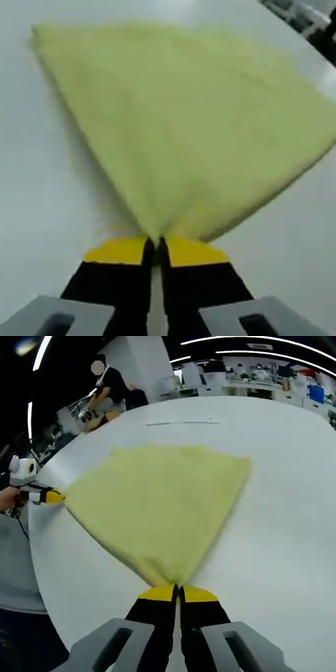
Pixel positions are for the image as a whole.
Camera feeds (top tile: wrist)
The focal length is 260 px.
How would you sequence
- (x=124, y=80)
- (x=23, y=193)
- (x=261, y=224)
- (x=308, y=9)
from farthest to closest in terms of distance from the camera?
(x=308, y=9)
(x=124, y=80)
(x=261, y=224)
(x=23, y=193)

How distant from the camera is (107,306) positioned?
0.220 ft

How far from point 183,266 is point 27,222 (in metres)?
0.080

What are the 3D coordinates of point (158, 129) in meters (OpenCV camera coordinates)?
(-0.006, -0.026, 0.181)

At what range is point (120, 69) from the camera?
205 mm

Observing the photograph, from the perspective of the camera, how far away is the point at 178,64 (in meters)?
0.242

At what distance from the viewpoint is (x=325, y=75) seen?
1.515ft

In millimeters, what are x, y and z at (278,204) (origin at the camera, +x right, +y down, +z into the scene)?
(84, 30, 190)

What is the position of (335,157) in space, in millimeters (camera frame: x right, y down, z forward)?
(200, -5, 271)

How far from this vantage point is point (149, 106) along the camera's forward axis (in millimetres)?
191

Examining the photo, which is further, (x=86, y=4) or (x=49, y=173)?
(x=86, y=4)

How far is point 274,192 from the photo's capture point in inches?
7.62

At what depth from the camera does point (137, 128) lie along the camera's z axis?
0.572ft

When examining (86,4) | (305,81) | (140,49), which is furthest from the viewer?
(305,81)

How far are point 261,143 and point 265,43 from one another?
290 mm

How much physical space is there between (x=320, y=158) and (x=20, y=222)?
10.99 inches

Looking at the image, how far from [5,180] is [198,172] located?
0.118 m

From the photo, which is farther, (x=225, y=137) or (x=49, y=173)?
(x=225, y=137)

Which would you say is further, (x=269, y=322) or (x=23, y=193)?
(x=23, y=193)

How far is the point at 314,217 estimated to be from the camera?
0.198 metres

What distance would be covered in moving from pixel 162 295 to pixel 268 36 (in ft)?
1.641

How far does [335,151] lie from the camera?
27.9cm

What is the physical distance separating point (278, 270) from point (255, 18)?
0.554 metres
